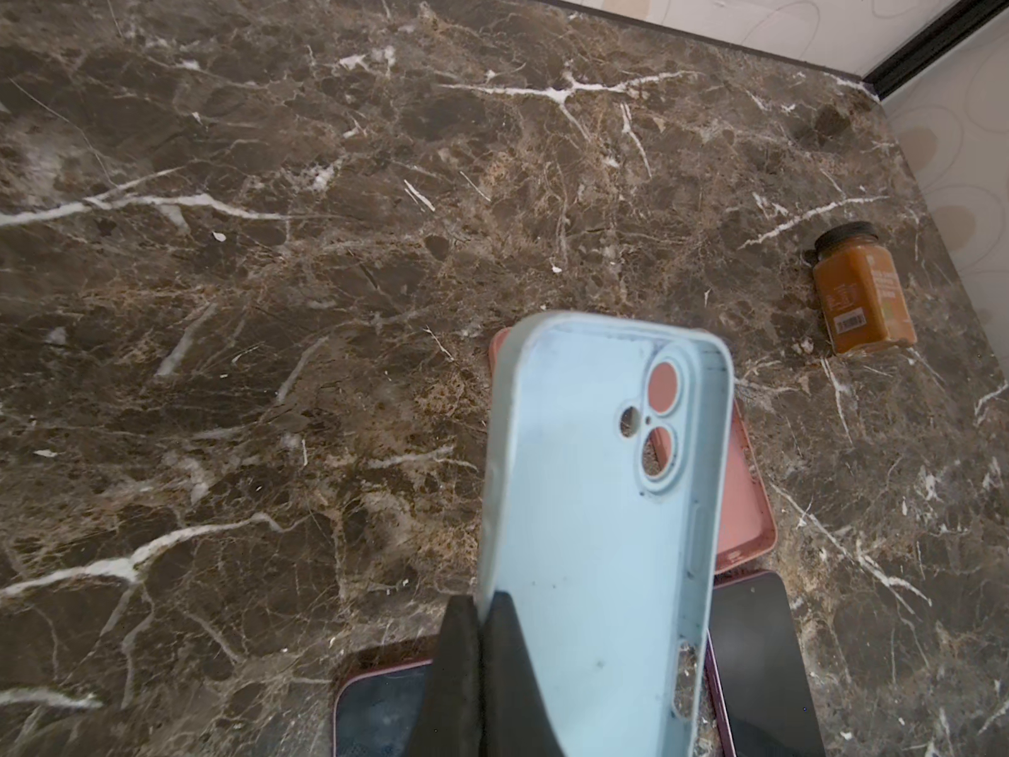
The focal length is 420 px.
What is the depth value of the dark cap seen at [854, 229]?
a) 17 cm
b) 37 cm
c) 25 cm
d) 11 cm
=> b
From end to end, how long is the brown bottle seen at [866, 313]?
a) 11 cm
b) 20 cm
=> a
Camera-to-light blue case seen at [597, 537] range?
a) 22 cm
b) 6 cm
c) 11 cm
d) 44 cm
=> c
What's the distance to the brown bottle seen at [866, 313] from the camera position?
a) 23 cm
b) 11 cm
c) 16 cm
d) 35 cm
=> d
